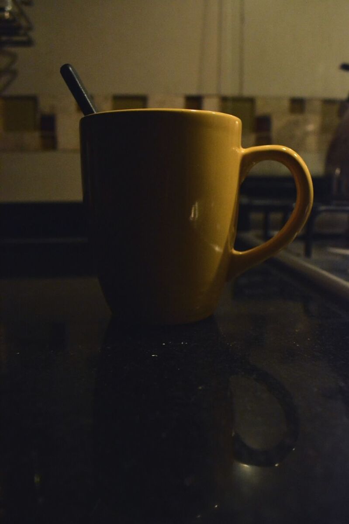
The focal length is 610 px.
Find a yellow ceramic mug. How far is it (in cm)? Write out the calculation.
Location: (173, 208)
Edges: (168, 323), (177, 110)
Size in pixels = √((177 − 168)² + (323 − 110)²) = 213 px
Physical size ≈ 11.0 cm
Distance = focal length × physical size ÷ size in pixels = 610 × 11.0 ÷ 213 = 31.5 cm
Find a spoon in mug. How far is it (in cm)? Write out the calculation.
Location: (77, 89)
Edges: (63, 64), (91, 113)
Size in pixels = √((91 − 63)² + (113 − 64)²) = 56 px
Physical size ≈ 3.2 cm
Distance = focal length × physical size ÷ size in pixels = 610 × 3.2 ÷ 56 = 34.9 cm
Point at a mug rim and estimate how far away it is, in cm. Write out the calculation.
Location: (167, 110)
Edges: (82, 116), (239, 118)
Size in pixels = √((239 − 82)² + (118 − 116)²) = 157 px
Physical size ≈ 7.9 cm
Distance = focal length × physical size ÷ size in pixels = 610 × 7.9 ÷ 157 = 30.7 cm
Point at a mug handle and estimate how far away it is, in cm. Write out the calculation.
Location: (297, 213)
Edges: (260, 262), (290, 149)
Size in pixels = √((290 − 260)² + (262 − 149)²) = 117 px
Physical size ≈ 6.4 cm
Distance = focal length × physical size ÷ size in pixels = 610 × 6.4 ÷ 117 = 33.4 cm
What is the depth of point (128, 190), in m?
0.308
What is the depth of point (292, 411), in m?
0.250
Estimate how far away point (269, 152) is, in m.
0.330
